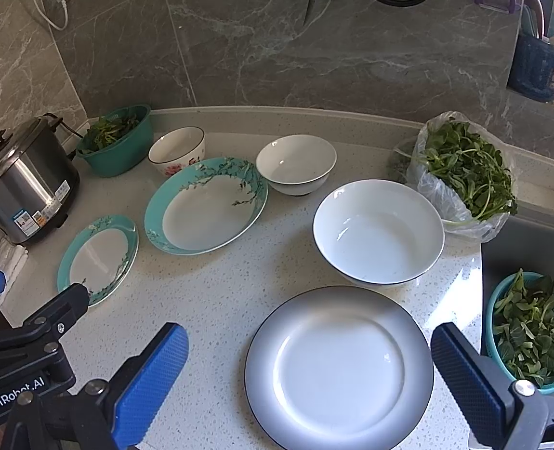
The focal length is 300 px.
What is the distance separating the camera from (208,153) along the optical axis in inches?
22.02

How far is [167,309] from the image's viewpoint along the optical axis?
35.4 cm

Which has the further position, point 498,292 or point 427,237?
point 498,292

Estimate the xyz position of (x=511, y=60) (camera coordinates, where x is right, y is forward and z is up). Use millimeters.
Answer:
(333, 280, 252)

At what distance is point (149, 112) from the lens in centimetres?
56.2

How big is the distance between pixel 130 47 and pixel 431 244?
2.221ft

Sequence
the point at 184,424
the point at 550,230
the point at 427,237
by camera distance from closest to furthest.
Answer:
the point at 184,424 → the point at 427,237 → the point at 550,230

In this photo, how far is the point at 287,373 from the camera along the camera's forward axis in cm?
28.3

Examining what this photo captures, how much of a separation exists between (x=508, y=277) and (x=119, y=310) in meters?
0.663

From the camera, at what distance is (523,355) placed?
1.115ft

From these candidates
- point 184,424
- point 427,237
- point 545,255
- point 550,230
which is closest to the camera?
point 184,424

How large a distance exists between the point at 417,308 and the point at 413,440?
15.1cm

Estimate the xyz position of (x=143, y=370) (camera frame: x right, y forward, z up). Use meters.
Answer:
(-0.043, 0.078, -0.044)

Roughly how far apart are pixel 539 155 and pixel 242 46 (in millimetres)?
557

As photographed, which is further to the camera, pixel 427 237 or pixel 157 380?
pixel 427 237

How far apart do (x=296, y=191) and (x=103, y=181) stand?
45.7 cm

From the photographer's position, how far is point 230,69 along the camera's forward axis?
0.490 meters

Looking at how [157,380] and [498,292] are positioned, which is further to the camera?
[498,292]

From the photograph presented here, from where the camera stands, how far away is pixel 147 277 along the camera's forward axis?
0.393m

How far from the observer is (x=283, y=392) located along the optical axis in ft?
0.884

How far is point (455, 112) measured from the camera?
0.381m

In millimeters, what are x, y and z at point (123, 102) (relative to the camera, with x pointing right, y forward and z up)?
(-399, 639, 314)

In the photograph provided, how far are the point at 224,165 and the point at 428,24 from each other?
394 mm
